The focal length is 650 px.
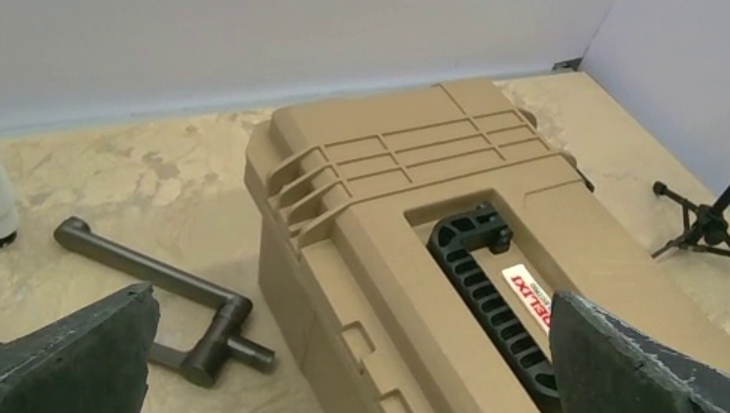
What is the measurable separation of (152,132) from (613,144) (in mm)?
629

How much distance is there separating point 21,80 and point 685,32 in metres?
0.858

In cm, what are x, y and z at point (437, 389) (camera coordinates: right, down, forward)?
(4.0, 9.9, 35.1)

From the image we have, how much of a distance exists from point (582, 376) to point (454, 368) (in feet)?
0.770

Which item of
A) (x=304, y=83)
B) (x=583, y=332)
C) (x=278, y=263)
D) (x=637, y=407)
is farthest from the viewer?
(x=304, y=83)

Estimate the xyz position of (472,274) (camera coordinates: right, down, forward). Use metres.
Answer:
(0.067, 0.042, 0.398)

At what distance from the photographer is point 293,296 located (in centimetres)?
50.4

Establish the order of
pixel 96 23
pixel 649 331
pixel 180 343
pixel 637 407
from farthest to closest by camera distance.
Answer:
pixel 96 23, pixel 180 343, pixel 649 331, pixel 637 407

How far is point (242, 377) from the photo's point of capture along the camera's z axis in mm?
555

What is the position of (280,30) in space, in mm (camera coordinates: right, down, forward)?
(-101, -211, 775)

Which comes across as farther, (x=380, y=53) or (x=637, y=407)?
(x=380, y=53)

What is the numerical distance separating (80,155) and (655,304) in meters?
0.575

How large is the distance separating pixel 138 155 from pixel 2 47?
166mm

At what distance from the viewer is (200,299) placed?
0.583 meters

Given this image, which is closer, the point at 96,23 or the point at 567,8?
the point at 96,23

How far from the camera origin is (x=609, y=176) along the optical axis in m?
0.864

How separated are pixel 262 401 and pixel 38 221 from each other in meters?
0.281

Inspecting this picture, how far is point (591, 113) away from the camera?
37.99 inches

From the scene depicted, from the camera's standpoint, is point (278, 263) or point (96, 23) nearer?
point (278, 263)

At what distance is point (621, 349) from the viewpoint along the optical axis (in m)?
0.105

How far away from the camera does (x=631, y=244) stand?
45.0 centimetres

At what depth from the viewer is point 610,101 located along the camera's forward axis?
1002mm

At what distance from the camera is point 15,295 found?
22.19 inches
